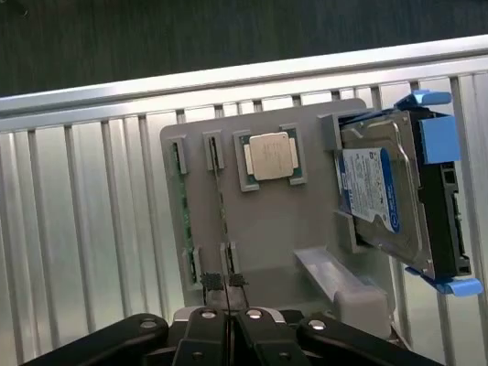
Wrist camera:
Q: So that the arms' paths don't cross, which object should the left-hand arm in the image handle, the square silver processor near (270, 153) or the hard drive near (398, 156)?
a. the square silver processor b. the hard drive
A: a. the square silver processor
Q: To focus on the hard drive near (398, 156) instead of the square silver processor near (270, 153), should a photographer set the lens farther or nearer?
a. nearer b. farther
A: a. nearer
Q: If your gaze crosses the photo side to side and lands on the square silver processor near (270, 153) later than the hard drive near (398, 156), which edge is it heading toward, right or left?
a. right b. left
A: b. left
